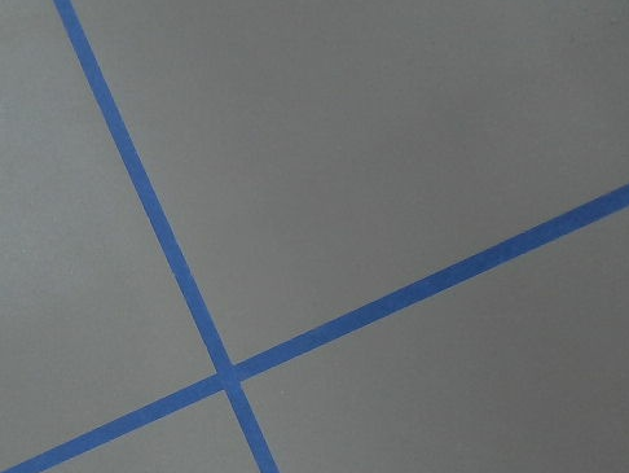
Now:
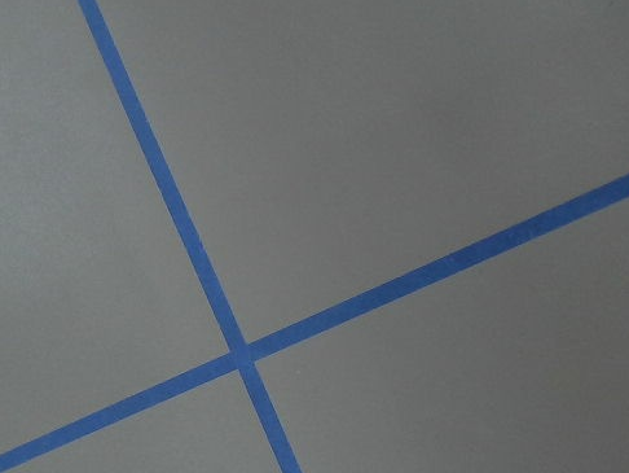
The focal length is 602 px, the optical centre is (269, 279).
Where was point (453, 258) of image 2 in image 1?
[429, 281]
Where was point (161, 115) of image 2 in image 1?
[149, 146]
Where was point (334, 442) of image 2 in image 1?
[318, 460]
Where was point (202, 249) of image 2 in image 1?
[189, 274]
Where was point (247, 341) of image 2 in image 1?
[233, 362]
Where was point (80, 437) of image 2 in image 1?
[74, 457]
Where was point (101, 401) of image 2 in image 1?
[93, 421]
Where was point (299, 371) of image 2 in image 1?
[283, 391]
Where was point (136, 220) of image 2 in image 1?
[126, 247]
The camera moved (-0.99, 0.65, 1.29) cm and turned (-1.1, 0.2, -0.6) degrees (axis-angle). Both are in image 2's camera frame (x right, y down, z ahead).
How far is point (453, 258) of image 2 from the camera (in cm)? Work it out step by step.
In image 1: (429, 281)
Lens distortion: small
Corrected for the turn = (429, 281) rotated by (1.1, -0.2, 0.6) degrees = (427, 271)
Parallax in x = 427 - 453 = -26 px
Pixels from centre = 427 - 269 = 158 px
Depth = (focal length * move right - pixels from centre * move ahead) / parallax = (602 * (-0.99) - 158 * 1.29) / (-26) = (-595.98 - 203.82) / (-26) = -799.8 / (-26) = 30.8 cm
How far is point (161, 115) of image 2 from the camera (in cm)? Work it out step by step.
In image 1: (149, 146)
Lens distortion: small
Corrected for the turn = (149, 146) rotated by (1.1, -0.2, 0.6) degrees = (148, 132)
Parallax in y = 132 - 115 = 17 px
Pixels from centre = 132 - 279 = -147 px
Depth = (focal length * move down - pixels from centre * move ahead) / parallax = (602 * 0.65 - (-147) * 1.29) / 17 = (391.3 - (-189.63)) / 17 = 580.93 / 17 = 34.2 cm
